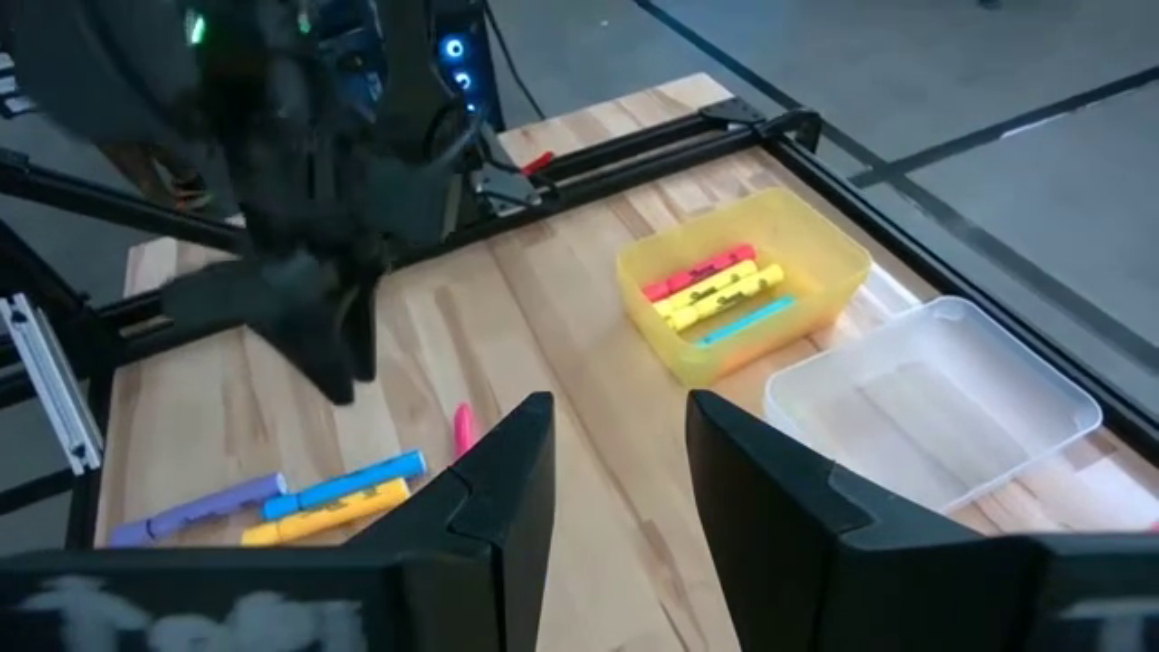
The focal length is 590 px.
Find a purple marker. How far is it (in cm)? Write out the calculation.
Position in the image: (247, 495)
Opposite edges: (110, 542), (284, 482)
Apparent size = sqrt((284 - 110)^2 + (542 - 482)^2) = 184 px
Physical size ≈ 13.8 cm
Distance from the camera = focal length * physical size / apparent size = 590 * 13.8 / 184 = 44.2 cm
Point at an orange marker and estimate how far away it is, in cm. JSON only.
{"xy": [332, 517], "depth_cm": 42.5}
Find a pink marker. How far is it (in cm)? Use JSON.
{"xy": [464, 417], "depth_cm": 48.0}
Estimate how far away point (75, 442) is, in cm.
48.3
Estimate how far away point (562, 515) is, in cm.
42.7
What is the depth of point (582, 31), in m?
2.96
